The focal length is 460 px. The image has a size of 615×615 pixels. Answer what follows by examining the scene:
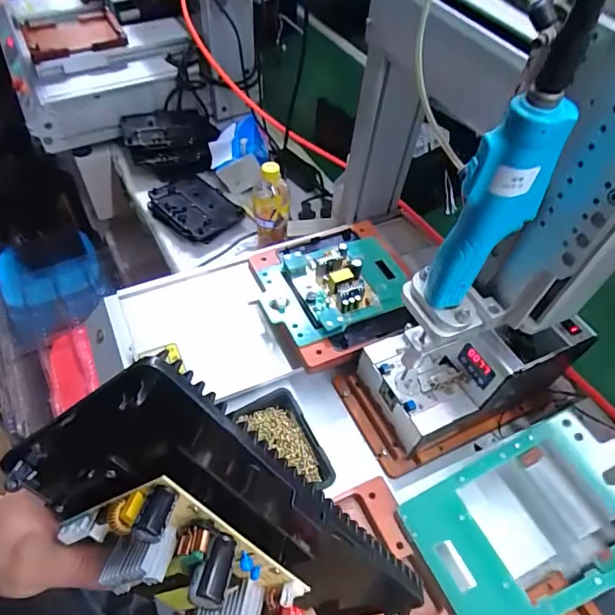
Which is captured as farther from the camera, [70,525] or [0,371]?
[0,371]

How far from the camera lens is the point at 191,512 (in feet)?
0.657

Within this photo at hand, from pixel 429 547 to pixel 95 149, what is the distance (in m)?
1.133

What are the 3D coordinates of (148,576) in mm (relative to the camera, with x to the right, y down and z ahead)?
(-68, 115, 189)

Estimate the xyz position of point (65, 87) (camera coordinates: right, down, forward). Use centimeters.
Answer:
(-55.1, -49.9, 103.9)

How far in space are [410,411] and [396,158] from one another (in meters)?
0.424

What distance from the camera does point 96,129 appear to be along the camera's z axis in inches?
42.60

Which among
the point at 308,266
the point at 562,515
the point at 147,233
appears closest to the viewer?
the point at 562,515

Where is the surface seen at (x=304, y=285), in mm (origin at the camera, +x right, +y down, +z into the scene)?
(-4, -29, 627)

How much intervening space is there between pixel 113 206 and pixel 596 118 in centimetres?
123.0

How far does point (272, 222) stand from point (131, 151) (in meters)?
0.487

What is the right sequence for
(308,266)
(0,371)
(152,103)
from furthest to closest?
(152,103) > (0,371) > (308,266)

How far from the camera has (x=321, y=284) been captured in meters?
0.613

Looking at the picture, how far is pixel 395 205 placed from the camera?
31.42 inches

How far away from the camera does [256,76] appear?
1.132m

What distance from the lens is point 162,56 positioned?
3.667 feet

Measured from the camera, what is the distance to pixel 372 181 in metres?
0.787

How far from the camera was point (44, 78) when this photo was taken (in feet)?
3.387

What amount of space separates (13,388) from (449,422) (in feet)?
3.218

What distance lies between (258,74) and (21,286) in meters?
0.841

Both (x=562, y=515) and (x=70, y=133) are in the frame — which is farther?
(x=70, y=133)

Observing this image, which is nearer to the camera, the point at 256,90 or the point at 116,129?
the point at 116,129

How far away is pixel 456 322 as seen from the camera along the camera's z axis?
0.383 m
